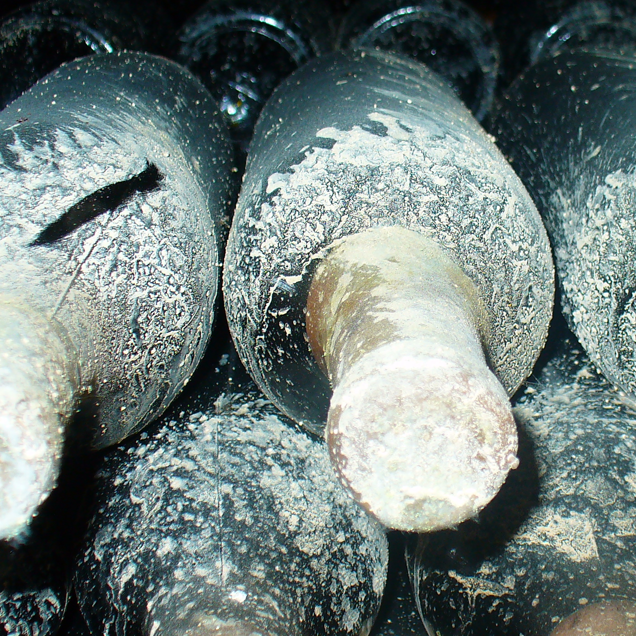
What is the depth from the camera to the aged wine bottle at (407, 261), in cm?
36.5
